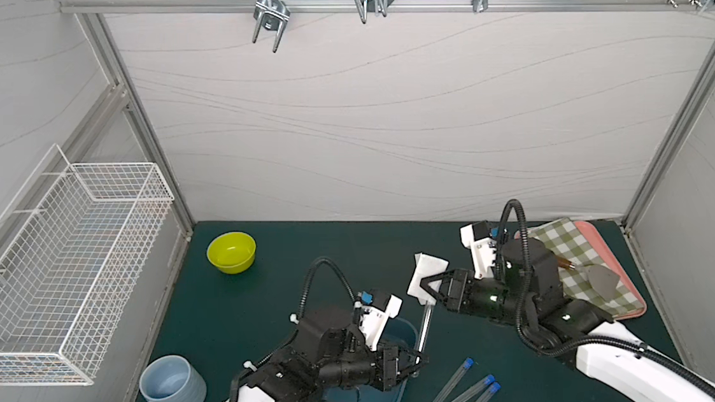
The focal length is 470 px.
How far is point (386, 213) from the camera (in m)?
1.239
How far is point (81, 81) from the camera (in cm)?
86.3
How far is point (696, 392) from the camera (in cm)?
47.9
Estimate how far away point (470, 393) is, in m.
0.915
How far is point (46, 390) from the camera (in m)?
0.753
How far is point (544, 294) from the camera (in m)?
0.605
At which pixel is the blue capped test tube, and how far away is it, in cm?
(469, 364), 96.8 cm
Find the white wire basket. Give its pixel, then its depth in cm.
(30, 306), 68.0 cm
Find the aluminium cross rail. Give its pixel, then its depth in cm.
(274, 2), 78.9 cm
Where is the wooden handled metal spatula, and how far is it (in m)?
(605, 279), 1.104 m
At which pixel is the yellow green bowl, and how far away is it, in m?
(231, 253), 1.139 m
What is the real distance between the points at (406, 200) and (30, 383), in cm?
84.3
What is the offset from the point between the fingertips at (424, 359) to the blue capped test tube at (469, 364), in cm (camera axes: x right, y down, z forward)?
10.7, 5.2, 21.3
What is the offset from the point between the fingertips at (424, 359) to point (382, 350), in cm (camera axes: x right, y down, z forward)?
-6.7, -3.1, -8.5
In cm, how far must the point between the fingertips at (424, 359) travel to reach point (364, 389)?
11.6
